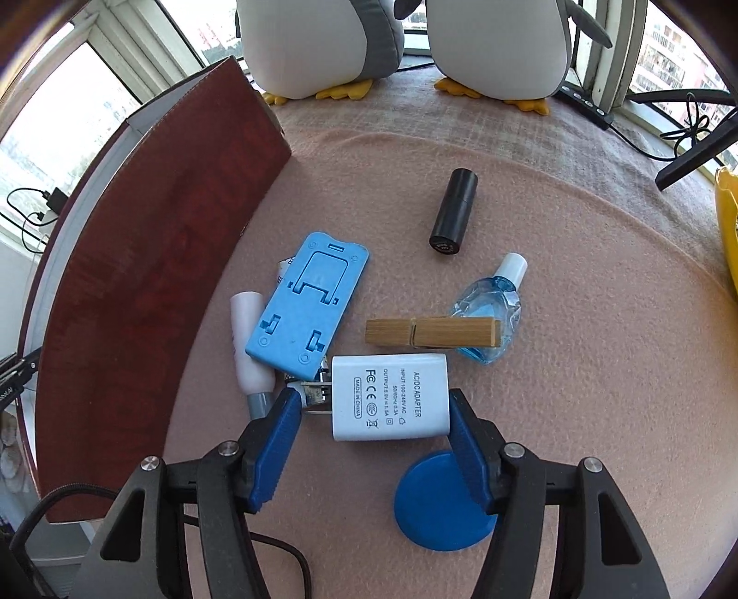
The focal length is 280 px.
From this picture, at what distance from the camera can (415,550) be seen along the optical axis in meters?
0.10

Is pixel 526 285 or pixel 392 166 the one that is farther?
pixel 392 166

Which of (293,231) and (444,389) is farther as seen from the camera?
(293,231)

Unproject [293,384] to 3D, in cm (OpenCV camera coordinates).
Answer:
(-3.8, 3.2, 13.3)

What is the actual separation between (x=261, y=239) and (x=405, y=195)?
9.8cm

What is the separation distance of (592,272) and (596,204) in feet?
0.18

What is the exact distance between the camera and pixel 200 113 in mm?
107

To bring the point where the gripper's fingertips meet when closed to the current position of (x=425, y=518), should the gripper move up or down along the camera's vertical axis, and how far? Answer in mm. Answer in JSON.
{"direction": "down", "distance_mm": 48}

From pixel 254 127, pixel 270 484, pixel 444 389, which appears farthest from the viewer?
pixel 254 127

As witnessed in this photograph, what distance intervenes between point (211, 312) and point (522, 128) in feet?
0.88

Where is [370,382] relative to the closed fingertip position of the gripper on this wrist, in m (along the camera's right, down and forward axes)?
(-0.001, -0.013, -0.024)

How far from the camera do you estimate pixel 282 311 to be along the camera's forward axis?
13.3cm

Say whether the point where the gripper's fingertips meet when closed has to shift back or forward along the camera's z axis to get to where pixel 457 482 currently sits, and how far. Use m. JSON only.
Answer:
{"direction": "back", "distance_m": 0.029}

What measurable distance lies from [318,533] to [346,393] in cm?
8.7

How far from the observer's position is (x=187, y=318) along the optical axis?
0.15 meters

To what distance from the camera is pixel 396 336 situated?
0.396 ft

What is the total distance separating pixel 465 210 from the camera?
0.448ft

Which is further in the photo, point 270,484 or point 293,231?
point 293,231

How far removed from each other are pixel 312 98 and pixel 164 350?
274mm

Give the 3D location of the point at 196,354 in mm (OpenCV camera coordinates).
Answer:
(-115, 23, 161)

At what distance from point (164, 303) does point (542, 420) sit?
210 millimetres

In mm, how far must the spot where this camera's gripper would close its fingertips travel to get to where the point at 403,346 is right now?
28

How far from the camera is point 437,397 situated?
0.334ft

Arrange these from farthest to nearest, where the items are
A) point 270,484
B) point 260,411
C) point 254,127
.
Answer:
1. point 254,127
2. point 260,411
3. point 270,484

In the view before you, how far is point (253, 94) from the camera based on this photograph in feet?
0.43

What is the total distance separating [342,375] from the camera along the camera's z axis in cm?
10.7

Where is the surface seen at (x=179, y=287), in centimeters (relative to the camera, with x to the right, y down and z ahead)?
(-11.4, -1.9, 14.2)
